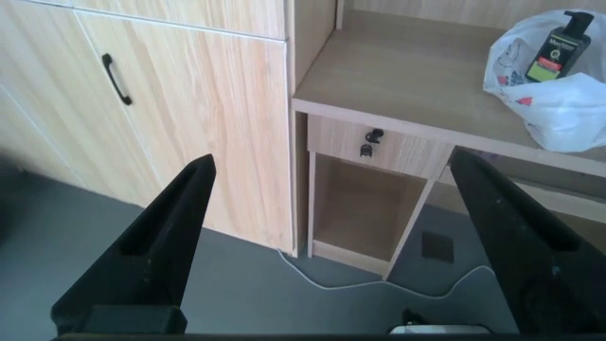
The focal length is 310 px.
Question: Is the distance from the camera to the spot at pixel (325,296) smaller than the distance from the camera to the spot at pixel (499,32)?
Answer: no

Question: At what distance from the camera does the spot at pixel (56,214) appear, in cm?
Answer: roughly 112.4 cm

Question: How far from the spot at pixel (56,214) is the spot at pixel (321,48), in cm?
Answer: roughly 110.7 cm

